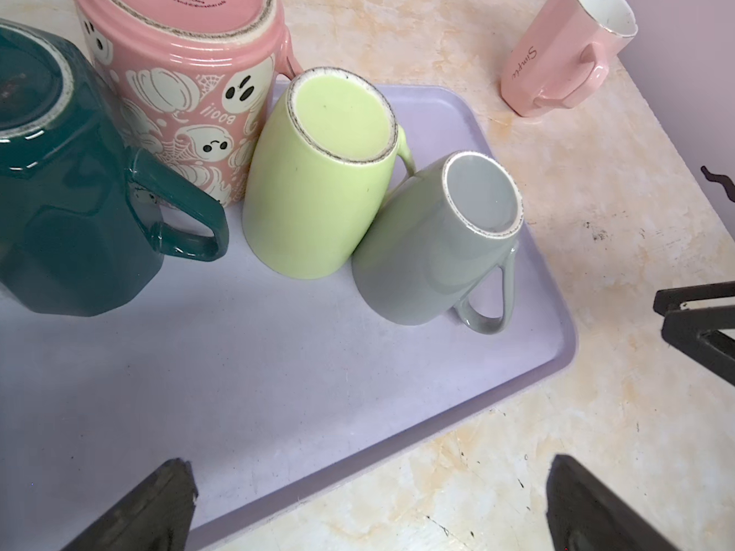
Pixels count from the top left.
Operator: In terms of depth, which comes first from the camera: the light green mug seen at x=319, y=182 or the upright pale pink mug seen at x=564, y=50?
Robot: the light green mug
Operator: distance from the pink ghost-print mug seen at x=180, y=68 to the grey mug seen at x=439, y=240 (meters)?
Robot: 0.137 meters
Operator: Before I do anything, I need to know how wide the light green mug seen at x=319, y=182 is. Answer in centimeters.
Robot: 7.1 centimeters
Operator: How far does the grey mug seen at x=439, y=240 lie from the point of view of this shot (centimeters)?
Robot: 19.5 centimeters
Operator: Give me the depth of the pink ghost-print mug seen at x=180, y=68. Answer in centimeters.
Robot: 14.9 centimeters
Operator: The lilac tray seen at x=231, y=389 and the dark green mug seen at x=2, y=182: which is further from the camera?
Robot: the lilac tray
